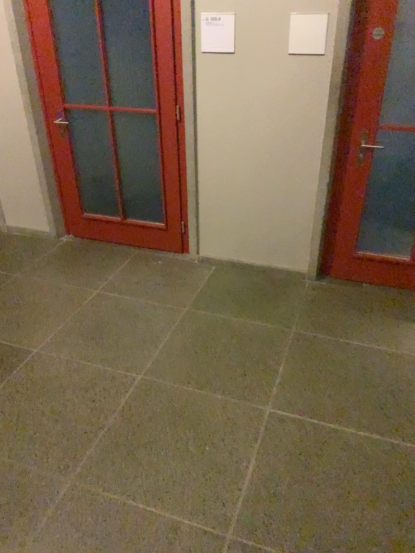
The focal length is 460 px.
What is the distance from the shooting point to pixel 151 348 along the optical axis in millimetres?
2766

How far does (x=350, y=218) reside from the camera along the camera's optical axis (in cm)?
318

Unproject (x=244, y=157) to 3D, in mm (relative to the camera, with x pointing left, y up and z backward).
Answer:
(-257, 770, -3141)

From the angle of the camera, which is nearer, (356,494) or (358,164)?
(356,494)

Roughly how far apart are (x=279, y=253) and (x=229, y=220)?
1.44 ft

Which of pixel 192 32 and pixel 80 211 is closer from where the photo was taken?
pixel 192 32

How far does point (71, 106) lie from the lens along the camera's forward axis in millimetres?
3619

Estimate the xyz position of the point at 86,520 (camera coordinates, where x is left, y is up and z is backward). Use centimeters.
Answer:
(48, -101, -185)

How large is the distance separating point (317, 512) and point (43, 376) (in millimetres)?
1572

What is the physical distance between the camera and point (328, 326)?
114 inches

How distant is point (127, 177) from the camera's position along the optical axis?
11.8 ft

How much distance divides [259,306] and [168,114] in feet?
4.81

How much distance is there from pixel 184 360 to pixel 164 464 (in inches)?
27.2

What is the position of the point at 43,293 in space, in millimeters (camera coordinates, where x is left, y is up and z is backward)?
(1160, -165, -3270)

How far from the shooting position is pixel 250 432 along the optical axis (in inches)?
87.1

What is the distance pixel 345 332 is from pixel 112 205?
2.17 m

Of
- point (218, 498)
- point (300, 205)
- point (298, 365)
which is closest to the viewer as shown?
point (218, 498)

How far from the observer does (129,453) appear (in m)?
2.12

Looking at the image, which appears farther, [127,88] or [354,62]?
[127,88]

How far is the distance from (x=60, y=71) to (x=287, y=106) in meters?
1.99

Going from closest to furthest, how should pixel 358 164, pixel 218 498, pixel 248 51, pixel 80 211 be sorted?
1. pixel 218 498
2. pixel 248 51
3. pixel 358 164
4. pixel 80 211

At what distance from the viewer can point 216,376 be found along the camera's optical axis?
2.55 metres

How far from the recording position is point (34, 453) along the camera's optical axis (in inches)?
83.7
